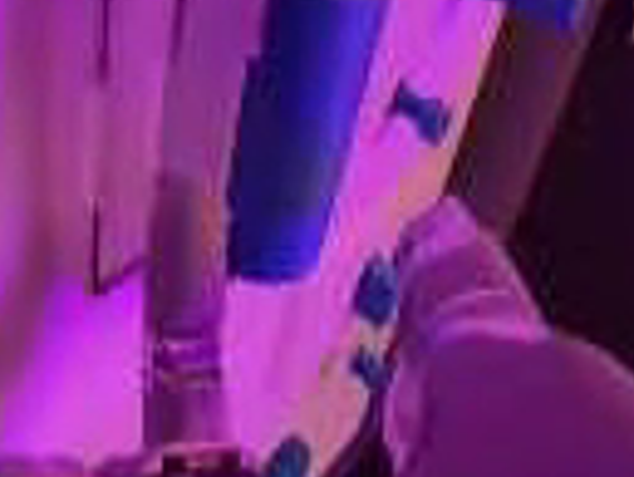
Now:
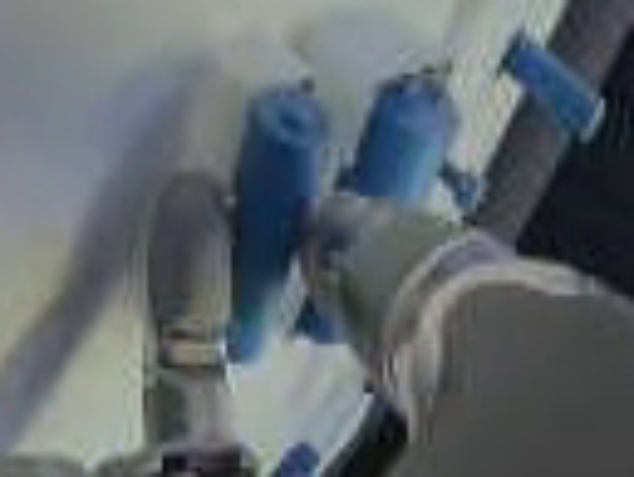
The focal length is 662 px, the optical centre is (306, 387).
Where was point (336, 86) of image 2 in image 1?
out of view
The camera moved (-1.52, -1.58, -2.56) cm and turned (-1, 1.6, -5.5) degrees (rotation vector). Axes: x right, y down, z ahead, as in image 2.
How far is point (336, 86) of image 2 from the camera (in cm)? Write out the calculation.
In image 1: out of view, so can't triangulate
Depth ≈ 13.2 cm
